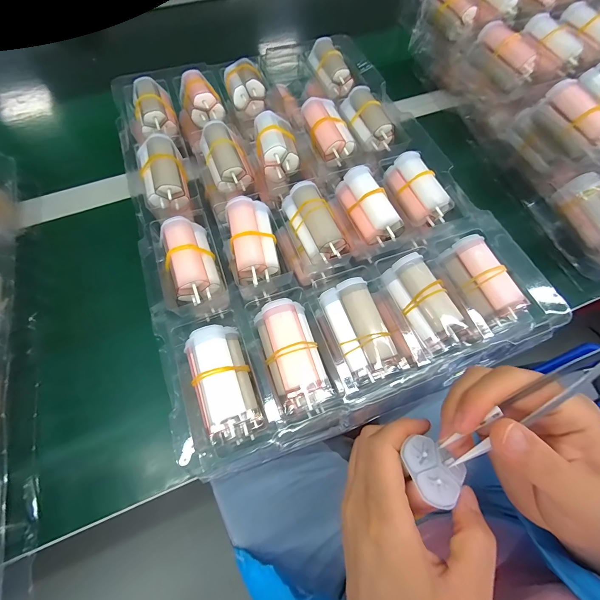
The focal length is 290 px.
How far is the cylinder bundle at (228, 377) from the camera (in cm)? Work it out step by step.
Endpoints: (204, 326), (240, 442)
Real span ≈ 7.9 cm
Span in the image = √((240 - 204)² + (442 - 326)²) = 121 px
Depth = focal length · real span / span in the image = 290 · 7.9 / 121 = 18.9 cm
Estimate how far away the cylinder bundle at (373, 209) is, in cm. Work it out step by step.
Endpoints: (350, 168), (394, 240)
Real span ≈ 7.2 cm
Span in the image = √((394 - 350)² + (240 - 168)²) = 84 px
Depth = focal length · real span / span in the image = 290 · 7.2 / 84 = 24.9 cm
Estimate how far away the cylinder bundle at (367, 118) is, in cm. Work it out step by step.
Endpoints: (351, 90), (389, 150)
Real span ≈ 7.2 cm
Span in the image = √((389 - 351)² + (150 - 90)²) = 71 px
Depth = focal length · real span / span in the image = 290 · 7.2 / 71 = 29.4 cm
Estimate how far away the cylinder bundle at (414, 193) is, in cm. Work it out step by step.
Endpoints: (398, 156), (443, 222)
Real span ≈ 7.0 cm
Span in the image = √((443 - 398)² + (222 - 156)²) = 80 px
Depth = focal length · real span / span in the image = 290 · 7.0 / 80 = 25.4 cm
